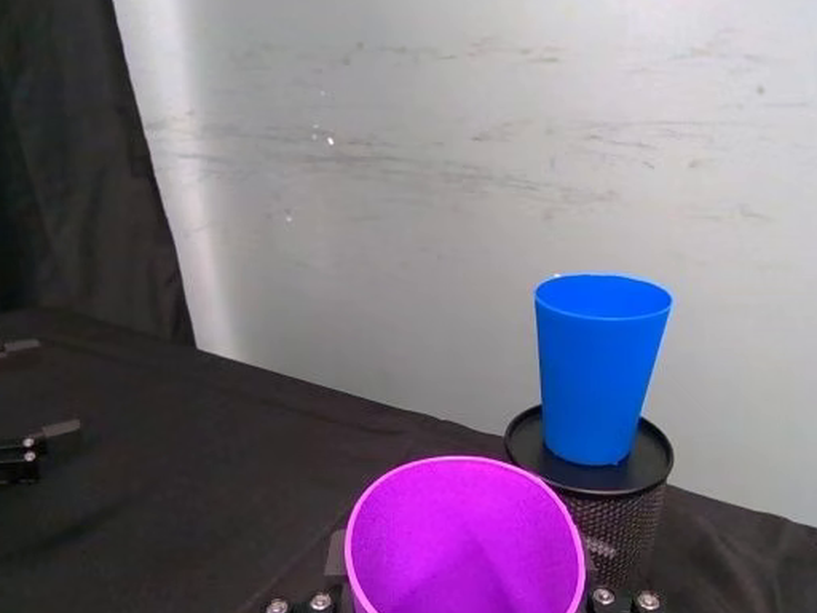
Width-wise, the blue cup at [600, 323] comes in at 5.1 cm.
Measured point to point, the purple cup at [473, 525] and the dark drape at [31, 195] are 85.7 cm apart.
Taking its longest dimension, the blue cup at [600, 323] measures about 9.6 cm.
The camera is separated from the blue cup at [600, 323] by 27.0 cm.
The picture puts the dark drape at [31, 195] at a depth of 80.8 cm.
